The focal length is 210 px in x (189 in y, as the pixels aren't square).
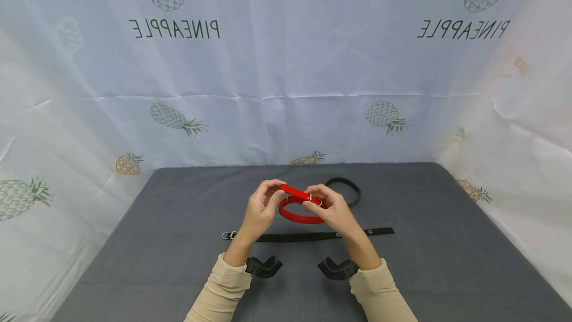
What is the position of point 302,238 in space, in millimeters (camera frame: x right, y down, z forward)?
(42, 223, 533)

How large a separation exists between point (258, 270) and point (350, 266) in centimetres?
16.0

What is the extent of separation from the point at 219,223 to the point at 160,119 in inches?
14.39

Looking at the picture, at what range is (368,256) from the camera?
1.122ft

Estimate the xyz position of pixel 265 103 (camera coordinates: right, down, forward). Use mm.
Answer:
(-56, -167, 542)

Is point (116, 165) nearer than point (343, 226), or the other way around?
point (343, 226)

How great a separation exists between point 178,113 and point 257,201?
1.295 feet

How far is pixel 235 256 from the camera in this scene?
0.350 metres

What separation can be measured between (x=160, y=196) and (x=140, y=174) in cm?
20.9

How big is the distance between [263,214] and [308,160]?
1.275 ft

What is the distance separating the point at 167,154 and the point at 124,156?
0.149 m

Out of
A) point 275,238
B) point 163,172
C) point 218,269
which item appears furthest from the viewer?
point 163,172

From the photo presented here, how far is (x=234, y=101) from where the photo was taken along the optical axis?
55.1cm

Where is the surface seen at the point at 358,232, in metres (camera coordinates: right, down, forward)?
(0.124, 0.137, 0.355)

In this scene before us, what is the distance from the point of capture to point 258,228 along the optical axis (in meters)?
0.354

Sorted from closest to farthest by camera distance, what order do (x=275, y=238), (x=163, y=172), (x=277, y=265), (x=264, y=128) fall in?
(x=277, y=265) < (x=275, y=238) < (x=264, y=128) < (x=163, y=172)

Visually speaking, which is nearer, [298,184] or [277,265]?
[277,265]

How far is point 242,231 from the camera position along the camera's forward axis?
0.357 m

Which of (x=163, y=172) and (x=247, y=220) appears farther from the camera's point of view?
(x=163, y=172)

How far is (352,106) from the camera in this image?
57.6cm

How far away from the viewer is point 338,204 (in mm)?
375

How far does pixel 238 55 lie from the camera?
0.465m

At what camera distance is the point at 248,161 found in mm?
717
